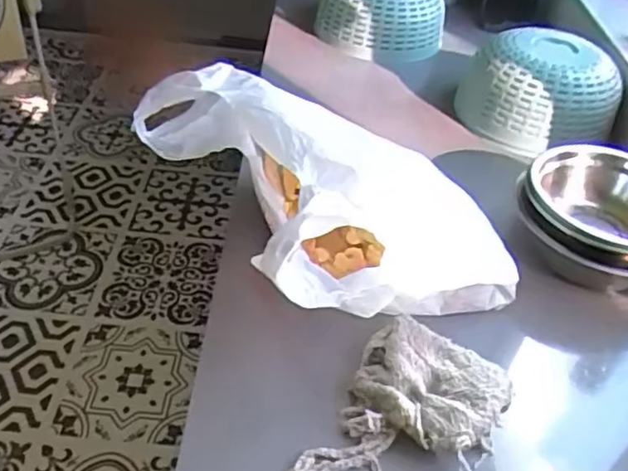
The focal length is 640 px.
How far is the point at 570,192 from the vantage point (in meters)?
0.80

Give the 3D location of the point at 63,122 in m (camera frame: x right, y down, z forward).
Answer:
(-0.963, -0.436, 2.437)

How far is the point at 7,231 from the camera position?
1863 mm

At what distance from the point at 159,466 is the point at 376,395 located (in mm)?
972

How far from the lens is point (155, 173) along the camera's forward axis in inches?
84.30

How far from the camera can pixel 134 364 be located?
1.59 metres

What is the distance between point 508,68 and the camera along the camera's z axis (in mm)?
902

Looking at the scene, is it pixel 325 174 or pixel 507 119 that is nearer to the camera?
pixel 325 174

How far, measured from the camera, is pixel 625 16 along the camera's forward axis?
1.31 meters

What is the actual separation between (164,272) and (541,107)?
1213 mm

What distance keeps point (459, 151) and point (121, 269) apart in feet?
3.83

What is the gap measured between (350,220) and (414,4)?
29.50 inches

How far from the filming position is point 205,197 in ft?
6.85

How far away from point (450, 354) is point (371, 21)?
667 millimetres

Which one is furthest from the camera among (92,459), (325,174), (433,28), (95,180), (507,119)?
(95,180)

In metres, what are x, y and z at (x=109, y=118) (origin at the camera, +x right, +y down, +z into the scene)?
(-0.760, -0.432, 2.352)

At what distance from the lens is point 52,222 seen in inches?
75.35

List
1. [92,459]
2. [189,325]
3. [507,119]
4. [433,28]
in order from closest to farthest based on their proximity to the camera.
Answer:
[507,119]
[433,28]
[92,459]
[189,325]

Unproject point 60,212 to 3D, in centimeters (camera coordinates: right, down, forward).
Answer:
(-78.1, -7.0, 195.4)

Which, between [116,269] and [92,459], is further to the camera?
[116,269]

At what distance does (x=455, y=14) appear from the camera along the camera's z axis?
4.541ft

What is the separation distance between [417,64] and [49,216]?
128.3cm
